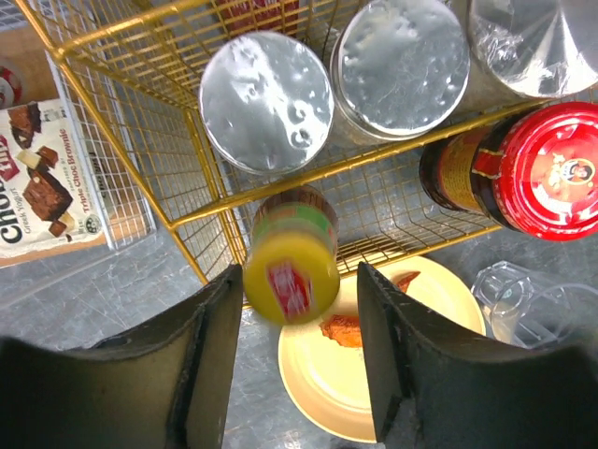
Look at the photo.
[request] After turning the picture upside down, would the red-lidded jar near x=521, y=172 end up nearer the bottom edge than the silver-lidded jar near x=266, y=100?
[reply] No.
[request] If you slide a card upward over the picture from the bottom, which of the red-lidded jar near x=521, y=172 or the silver-lidded jar near x=266, y=100 disappears sooner?
[reply] The red-lidded jar.
[request] Working left-to-right across the frame, which of the red-lidded jar near x=521, y=172 and the silver-lidded jar near x=266, y=100 gets handled last, the silver-lidded jar near x=266, y=100 or the red-lidded jar near x=521, y=172?
[reply] The red-lidded jar.
[request] If a pointer landed on the red-lidded jar near x=521, y=172 when it was meant for the silver-lidded jar near x=266, y=100, which direction would correct it, right or left?
[reply] Left.
